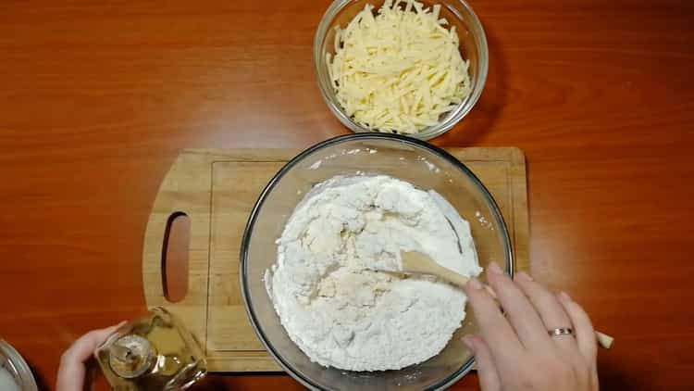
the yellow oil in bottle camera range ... 68.1 cm
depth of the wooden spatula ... 67.3 cm
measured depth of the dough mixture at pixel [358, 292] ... 71.6 cm
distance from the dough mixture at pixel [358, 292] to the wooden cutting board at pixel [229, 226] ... 13.8 cm
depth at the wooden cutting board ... 74.6 cm
